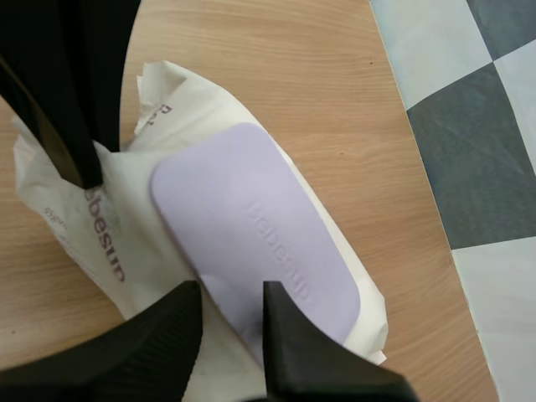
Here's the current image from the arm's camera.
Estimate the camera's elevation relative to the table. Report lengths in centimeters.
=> 20.9 cm.
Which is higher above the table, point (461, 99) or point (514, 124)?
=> Point (514, 124).
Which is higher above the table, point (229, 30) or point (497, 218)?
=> Point (497, 218).
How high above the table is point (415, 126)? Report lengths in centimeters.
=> 0.0 cm.
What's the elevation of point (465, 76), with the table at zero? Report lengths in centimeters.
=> 6.3 cm.
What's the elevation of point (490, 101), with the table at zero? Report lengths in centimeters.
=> 7.4 cm.
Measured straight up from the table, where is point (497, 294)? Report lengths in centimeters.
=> 2.9 cm.
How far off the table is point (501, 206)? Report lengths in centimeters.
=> 5.4 cm.
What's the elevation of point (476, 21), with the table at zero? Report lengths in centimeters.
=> 8.6 cm.
